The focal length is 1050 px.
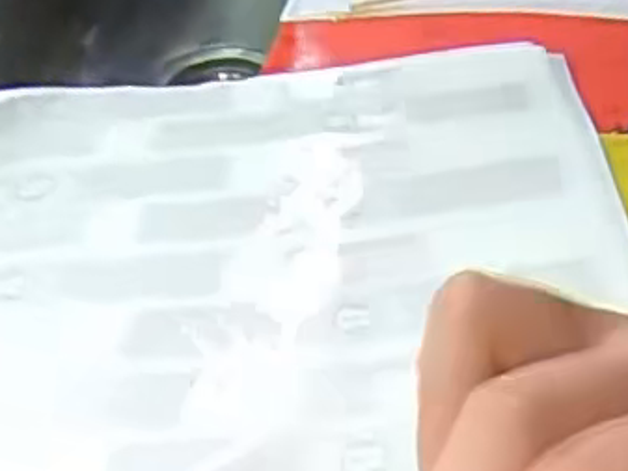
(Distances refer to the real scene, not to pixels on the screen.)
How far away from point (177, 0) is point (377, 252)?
1.549ft

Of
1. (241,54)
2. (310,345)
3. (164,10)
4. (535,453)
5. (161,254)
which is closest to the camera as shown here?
(535,453)

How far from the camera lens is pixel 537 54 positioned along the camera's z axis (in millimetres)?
547

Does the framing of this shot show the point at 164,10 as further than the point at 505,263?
Yes

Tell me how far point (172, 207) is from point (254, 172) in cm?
4.2

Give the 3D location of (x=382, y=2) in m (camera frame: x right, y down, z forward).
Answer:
(0.040, -0.135, 0.604)

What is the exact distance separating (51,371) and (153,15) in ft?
1.643

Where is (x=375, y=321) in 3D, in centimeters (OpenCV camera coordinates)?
(2.4, 3.4, 41.9)

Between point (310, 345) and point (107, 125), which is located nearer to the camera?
point (310, 345)

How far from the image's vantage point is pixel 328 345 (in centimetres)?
41.2

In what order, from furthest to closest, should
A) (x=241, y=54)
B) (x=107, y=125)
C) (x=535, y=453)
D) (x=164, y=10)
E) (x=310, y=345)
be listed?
(x=164, y=10) > (x=241, y=54) > (x=107, y=125) > (x=310, y=345) > (x=535, y=453)

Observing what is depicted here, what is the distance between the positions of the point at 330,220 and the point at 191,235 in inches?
2.51

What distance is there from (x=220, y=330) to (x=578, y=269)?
0.148 meters

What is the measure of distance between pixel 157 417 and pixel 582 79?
276 mm

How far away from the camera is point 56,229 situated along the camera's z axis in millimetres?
479

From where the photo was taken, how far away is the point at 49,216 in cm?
48.6

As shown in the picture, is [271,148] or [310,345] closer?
[310,345]

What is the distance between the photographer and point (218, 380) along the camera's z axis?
1.333 ft

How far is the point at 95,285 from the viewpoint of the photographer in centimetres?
45.1

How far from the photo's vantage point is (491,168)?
18.61 inches

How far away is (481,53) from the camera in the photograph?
1.816 ft

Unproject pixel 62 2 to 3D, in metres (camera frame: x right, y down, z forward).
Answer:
(-0.204, -0.189, 0.846)

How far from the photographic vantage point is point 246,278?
1.461ft
